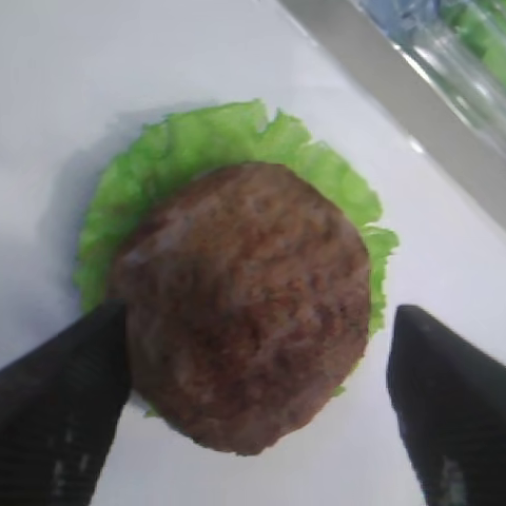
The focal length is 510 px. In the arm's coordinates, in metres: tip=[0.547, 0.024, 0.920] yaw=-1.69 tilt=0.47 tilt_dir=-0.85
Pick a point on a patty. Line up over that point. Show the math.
Patty: pixel (240, 276)
Where the gripper would land: (221, 315)
Error right in the image ≈ 0.006 m
Error up in the image ≈ 0.012 m
Image right, in the arm's axes = (cos(yaw), sin(yaw)) = (cos(-1.69), sin(-1.69)) = (-0.119, -0.993)
Image up, in the arm's axes = (-sin(yaw), cos(yaw)) = (0.993, -0.119)
Move = error right * image right + error up * image up = 0.006 * (-0.119, -0.993) + 0.012 * (0.993, -0.119) = (0.011, -0.007) m
Target = tip + move = (0.547, 0.024) + (0.011, -0.007) = (0.558, 0.017) m
Distance to move = sqrt(0.011^2 + (-0.007)^2) = 0.013 m
Lined up before the move (within 0.02 m)? 0.013 < 0.02, so yes
